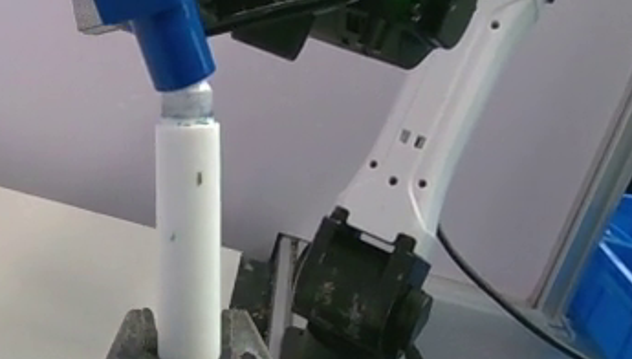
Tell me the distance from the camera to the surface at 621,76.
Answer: 0.833 m
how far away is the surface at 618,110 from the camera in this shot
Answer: 0.843 m
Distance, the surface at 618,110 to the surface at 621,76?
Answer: 0.035 m
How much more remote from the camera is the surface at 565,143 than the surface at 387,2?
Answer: 0.549 m
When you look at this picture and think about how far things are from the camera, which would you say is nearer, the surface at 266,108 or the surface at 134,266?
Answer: The surface at 134,266
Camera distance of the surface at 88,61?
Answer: 0.815 m
